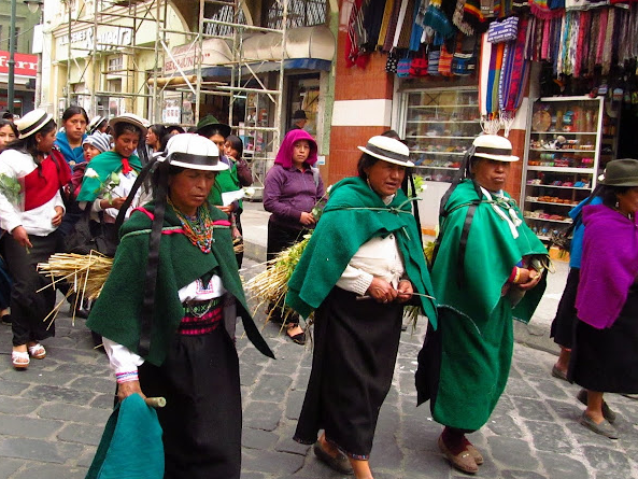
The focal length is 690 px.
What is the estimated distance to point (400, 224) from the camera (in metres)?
3.62

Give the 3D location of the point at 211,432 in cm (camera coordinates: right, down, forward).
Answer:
(-45, 80, 288)

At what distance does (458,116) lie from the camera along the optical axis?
37.6 ft

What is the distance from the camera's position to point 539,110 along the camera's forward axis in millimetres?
10221

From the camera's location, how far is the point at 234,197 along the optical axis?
630cm

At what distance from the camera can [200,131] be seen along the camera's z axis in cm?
659

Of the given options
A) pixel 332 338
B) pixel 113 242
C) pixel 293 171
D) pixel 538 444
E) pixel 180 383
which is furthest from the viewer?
pixel 293 171

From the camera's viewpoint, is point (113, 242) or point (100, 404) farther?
point (113, 242)

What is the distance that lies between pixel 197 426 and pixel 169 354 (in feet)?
1.06

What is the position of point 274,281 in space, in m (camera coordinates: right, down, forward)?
(-0.28, 0.27, 4.42)

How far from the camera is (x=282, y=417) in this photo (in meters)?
4.47

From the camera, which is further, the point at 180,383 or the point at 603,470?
the point at 603,470

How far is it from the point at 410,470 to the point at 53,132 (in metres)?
3.52

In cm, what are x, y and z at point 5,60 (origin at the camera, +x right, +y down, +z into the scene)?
(-1304, -744, 2789)

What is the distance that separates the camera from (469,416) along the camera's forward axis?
149 inches

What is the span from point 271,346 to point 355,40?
320 inches

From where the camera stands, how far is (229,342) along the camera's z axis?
3.05m

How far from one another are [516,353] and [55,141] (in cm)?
447

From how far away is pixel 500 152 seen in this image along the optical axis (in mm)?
3807

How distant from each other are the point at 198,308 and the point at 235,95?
1214cm

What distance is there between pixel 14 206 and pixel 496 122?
7468 mm

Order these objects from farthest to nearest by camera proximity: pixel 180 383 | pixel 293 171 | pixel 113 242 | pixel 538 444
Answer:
1. pixel 293 171
2. pixel 113 242
3. pixel 538 444
4. pixel 180 383

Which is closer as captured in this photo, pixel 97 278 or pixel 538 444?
pixel 97 278
